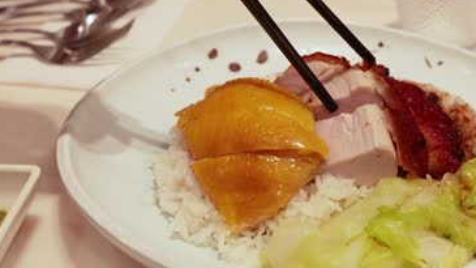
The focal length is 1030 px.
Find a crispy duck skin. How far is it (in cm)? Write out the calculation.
Location: (420, 128)
Edge pixels: (380, 66), (446, 171)
Size in the image = sqrt((446 - 380)^2 + (171 - 66)^2) = 124 px
True size: about 6.0 cm
Distance from the camera = focal length * true size / size in the image = 1030 * 6.0 / 124 = 49.8 cm
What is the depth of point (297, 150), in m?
0.47
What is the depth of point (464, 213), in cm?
45.7
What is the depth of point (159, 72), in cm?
58.4
